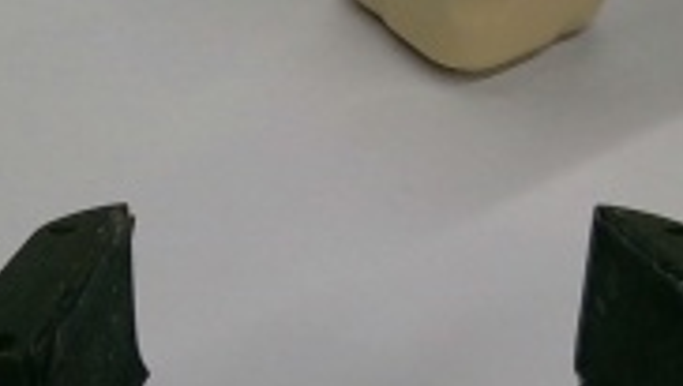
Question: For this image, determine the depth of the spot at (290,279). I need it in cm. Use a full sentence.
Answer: From where the picture was taken, the spot at (290,279) is about 23.6 cm away.

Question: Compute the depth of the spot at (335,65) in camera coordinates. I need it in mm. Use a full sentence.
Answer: Looking through the camera, the spot at (335,65) is about 304 mm away.

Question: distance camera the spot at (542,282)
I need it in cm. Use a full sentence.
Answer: The spot at (542,282) sits 24.1 cm from the camera.

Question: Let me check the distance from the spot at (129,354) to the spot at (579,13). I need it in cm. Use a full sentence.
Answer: Taking depth into account, the spot at (129,354) and the spot at (579,13) are 24.9 cm apart.

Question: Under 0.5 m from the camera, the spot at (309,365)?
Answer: Yep.

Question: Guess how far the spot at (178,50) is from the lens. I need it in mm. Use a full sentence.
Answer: The spot at (178,50) sits 304 mm from the camera.

